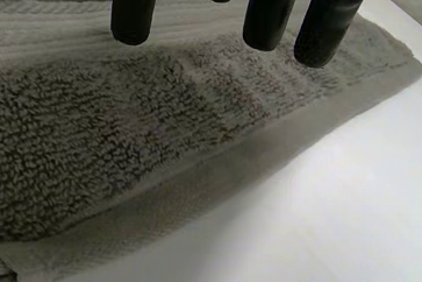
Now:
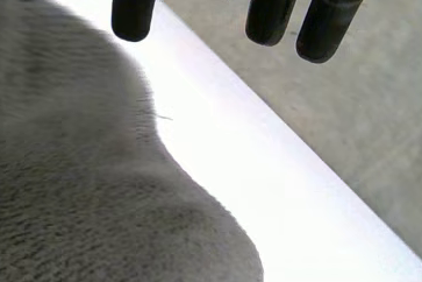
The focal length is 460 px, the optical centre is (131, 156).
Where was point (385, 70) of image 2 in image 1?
out of view
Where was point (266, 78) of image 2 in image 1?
out of view
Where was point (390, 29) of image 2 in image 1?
out of view
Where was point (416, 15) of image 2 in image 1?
out of view
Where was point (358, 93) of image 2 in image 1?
out of view
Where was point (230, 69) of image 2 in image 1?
out of view
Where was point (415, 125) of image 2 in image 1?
out of view
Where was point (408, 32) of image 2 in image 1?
out of view
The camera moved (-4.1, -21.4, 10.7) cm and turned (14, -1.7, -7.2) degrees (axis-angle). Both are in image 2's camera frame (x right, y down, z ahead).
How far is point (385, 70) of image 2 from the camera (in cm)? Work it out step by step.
In image 1: out of view, so can't triangulate
Depth ≈ 57.2 cm
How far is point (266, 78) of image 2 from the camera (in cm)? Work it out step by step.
In image 1: out of view, so can't triangulate
Depth ≈ 68.2 cm
